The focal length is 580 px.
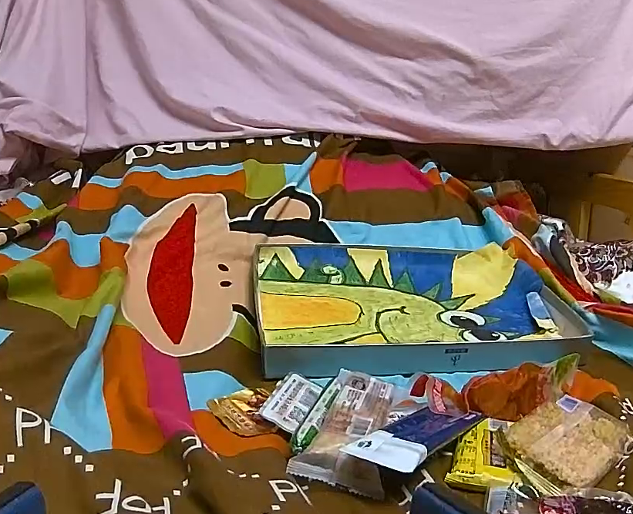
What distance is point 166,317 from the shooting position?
576mm

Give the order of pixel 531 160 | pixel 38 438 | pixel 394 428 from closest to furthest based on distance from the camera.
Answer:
pixel 38 438 → pixel 394 428 → pixel 531 160

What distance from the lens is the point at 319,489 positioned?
324mm

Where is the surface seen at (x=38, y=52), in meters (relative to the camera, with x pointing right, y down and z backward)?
(-0.503, -0.407, -0.943)

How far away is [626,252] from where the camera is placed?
2.428 ft

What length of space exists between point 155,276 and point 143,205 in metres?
0.15

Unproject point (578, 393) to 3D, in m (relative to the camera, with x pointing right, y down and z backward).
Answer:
(0.242, 0.113, -0.470)

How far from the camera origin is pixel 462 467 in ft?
1.17

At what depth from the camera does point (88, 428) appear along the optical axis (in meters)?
0.37

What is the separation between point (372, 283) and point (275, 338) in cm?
19.2

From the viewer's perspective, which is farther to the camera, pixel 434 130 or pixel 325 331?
pixel 434 130

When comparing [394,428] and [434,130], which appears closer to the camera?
[394,428]

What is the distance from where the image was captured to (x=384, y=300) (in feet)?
2.25

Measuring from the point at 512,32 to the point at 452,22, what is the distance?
104 millimetres

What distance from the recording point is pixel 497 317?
2.167ft

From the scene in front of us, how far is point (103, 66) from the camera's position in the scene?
1.01m

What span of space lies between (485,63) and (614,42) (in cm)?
26.9
